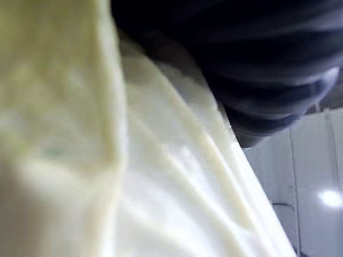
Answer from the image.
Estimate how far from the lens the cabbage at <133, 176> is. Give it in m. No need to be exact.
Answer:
0.06
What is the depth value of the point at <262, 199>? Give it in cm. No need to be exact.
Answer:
9
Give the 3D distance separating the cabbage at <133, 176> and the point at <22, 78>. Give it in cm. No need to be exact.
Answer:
10
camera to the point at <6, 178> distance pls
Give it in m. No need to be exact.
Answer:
0.07
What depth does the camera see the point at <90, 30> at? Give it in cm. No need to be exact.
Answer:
6
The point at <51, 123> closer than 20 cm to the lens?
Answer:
yes
